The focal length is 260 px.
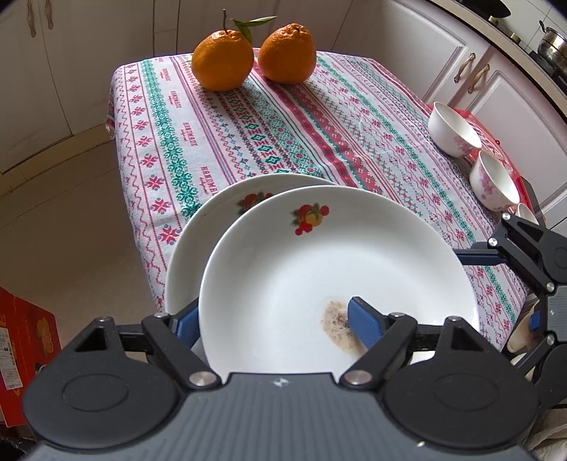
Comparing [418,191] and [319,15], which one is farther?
[319,15]

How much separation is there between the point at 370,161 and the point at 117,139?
0.970 ft

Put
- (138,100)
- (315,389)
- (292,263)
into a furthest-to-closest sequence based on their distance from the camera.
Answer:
(138,100) → (292,263) → (315,389)

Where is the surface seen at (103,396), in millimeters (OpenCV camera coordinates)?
(-43, 38, 44)

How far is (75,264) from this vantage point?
2.177 feet

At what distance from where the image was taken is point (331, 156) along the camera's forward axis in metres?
0.28

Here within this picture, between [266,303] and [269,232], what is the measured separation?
0.140 ft

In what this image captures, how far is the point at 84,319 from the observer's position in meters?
0.60

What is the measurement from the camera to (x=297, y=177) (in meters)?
0.19

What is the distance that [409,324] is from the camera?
0.09 metres

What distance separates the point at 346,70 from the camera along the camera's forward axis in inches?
16.79

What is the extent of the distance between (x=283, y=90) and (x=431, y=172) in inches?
9.57

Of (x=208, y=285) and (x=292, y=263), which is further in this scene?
(x=292, y=263)

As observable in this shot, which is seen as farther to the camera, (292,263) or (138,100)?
(138,100)

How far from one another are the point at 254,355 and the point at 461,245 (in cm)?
28.9

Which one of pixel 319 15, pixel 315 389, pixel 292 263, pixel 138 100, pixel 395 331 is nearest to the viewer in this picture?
pixel 315 389

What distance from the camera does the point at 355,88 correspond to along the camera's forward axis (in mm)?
393

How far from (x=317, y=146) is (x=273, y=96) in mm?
102

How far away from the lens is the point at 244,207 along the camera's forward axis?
0.604 feet

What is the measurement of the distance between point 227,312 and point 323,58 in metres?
0.50

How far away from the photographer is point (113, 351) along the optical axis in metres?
0.07

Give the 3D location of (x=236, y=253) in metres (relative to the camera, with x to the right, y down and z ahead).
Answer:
(-0.025, 0.008, 0.148)

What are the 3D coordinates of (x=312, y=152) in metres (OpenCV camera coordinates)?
(0.034, -0.094, 0.278)
